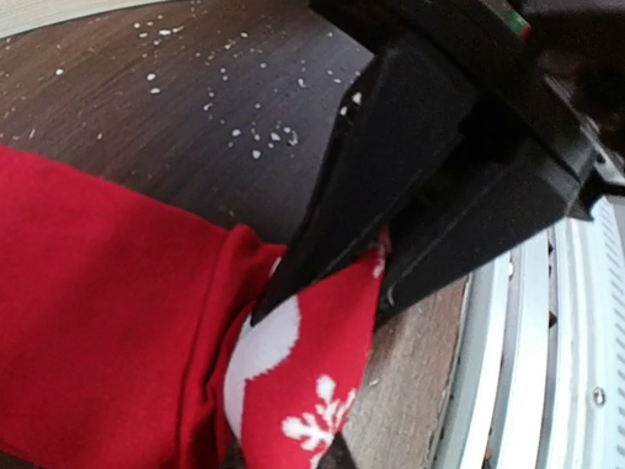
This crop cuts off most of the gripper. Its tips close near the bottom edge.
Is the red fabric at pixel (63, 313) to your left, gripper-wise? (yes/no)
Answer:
Yes.
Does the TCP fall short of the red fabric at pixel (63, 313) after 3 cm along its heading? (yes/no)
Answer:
No.
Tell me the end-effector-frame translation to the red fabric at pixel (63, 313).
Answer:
6.1 cm to the left, then 2.6 cm up, then 1.8 cm forward.
